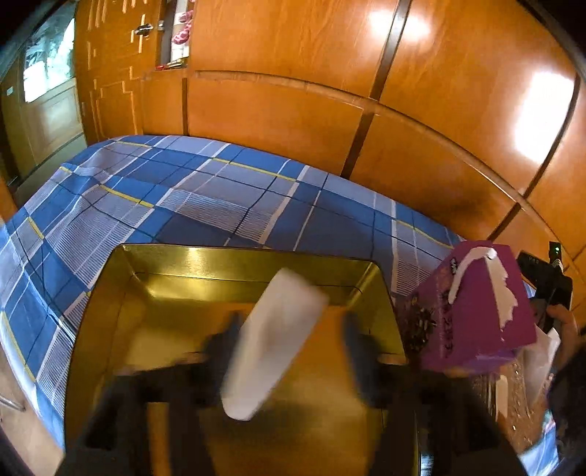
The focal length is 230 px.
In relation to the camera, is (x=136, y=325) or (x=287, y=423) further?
(x=136, y=325)

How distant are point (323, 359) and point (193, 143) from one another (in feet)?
1.540

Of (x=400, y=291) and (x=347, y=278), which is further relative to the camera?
(x=400, y=291)

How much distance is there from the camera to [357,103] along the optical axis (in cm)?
30.9

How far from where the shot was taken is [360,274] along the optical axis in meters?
0.230

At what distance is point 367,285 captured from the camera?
0.232m

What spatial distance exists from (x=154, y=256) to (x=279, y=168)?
268mm

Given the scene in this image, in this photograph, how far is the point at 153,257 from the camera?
200 mm

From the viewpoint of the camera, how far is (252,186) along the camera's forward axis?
0.338 meters

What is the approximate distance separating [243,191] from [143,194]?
0.555ft

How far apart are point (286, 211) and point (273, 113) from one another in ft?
0.705

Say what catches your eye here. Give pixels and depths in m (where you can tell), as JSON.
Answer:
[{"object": "purple tissue box", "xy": [473, 311], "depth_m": 0.116}, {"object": "gold metal tin", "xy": [249, 264], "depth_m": 0.215}, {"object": "white tissue", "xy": [494, 271]}, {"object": "white folded soft cloth", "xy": [271, 348]}, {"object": "orange wooden wardrobe wall", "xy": [286, 110], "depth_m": 0.355}, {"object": "bed", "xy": [205, 198], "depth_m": 0.308}]

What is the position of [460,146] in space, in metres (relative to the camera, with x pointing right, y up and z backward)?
(0.303, 0.196, -0.283)

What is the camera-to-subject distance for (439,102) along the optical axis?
247 millimetres

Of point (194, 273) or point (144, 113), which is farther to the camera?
point (144, 113)

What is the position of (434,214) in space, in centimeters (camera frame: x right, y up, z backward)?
(30.3, 8.7, -40.3)

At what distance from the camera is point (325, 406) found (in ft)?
0.553

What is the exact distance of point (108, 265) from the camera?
0.549ft
